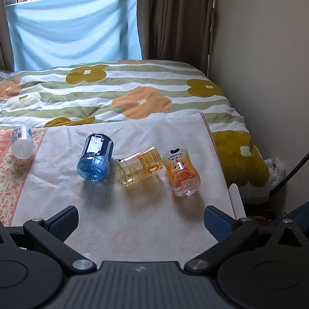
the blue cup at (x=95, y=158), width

5.8 centimeters

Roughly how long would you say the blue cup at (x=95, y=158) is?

10.4 centimeters

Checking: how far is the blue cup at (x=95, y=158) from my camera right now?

37.2 centimeters

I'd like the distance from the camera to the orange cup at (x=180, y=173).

35.3 centimeters

